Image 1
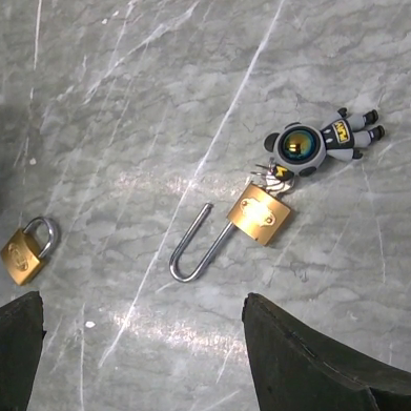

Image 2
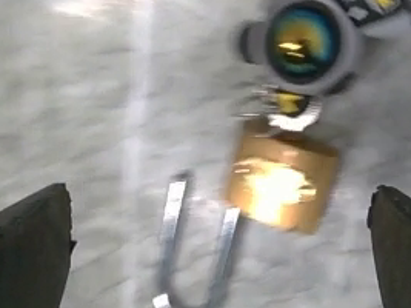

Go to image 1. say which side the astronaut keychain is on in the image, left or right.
right
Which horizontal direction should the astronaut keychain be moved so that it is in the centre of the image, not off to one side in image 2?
left
